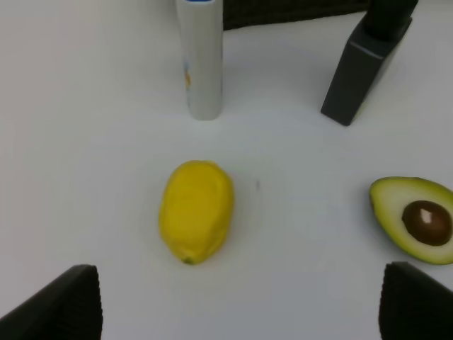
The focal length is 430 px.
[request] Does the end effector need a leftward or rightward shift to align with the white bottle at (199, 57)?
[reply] left
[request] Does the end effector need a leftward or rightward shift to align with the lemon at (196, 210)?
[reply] left
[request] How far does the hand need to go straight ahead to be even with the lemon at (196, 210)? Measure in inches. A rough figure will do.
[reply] 7
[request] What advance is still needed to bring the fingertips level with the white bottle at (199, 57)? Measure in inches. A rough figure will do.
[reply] 10
